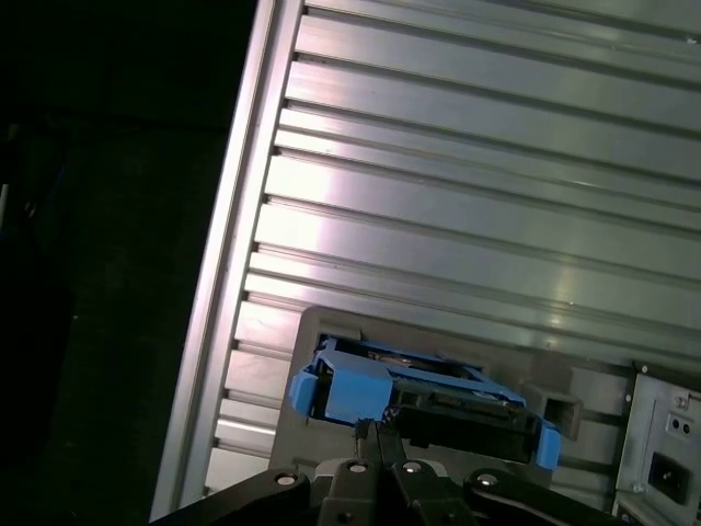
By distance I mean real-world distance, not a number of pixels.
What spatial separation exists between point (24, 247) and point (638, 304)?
1321 millimetres

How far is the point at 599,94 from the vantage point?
348mm

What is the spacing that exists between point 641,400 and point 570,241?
5.26 inches

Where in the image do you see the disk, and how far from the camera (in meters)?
(355, 389), 0.188 meters

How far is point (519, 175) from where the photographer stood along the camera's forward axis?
13.71 inches

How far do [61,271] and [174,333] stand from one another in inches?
13.98

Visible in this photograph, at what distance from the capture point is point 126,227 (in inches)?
45.63

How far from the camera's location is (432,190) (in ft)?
1.15

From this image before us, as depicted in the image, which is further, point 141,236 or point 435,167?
point 141,236

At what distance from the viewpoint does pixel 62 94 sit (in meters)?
1.17

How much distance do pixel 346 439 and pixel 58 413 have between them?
115.1 centimetres

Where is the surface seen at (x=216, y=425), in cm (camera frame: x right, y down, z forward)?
(-10.6, 12.6, 34.6)

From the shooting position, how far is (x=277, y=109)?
1.150ft

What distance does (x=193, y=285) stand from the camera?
1.15m

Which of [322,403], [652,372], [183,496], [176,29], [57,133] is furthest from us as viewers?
[176,29]

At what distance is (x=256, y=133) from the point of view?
0.35m

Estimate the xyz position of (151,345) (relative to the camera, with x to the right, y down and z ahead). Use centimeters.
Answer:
(-52.4, 20.3, 114.7)

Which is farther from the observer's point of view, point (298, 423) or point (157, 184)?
point (157, 184)
